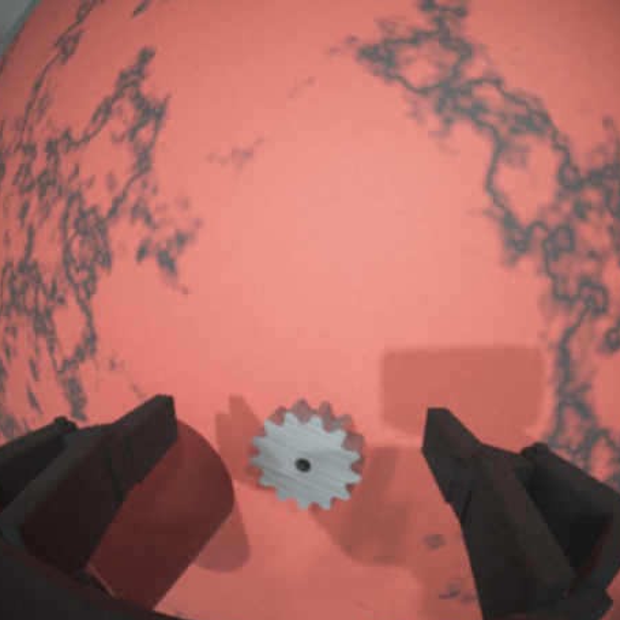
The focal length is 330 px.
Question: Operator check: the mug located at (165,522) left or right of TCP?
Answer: Left.

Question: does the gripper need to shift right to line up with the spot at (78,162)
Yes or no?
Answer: No.

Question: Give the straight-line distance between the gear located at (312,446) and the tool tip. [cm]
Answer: 2.7 cm.

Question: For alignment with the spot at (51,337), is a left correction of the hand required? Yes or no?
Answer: Yes.

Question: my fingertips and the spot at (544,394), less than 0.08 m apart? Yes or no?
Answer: No.

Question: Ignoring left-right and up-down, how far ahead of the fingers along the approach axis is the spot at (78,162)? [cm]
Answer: 7.7 cm.

